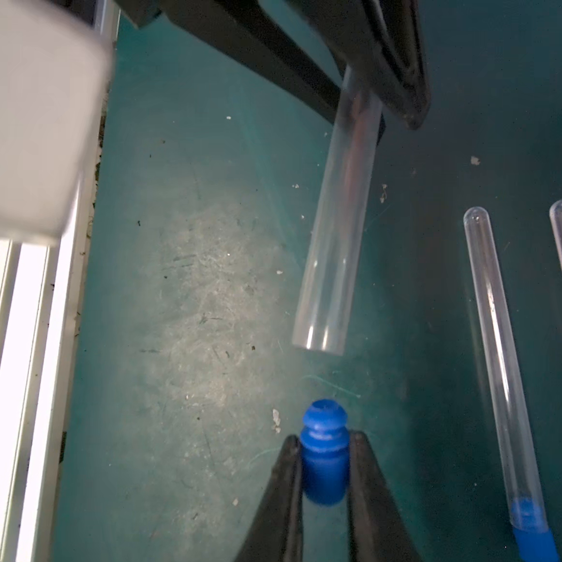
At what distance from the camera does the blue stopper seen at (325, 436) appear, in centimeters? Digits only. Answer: 8.6
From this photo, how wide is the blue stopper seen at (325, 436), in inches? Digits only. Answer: 0.5
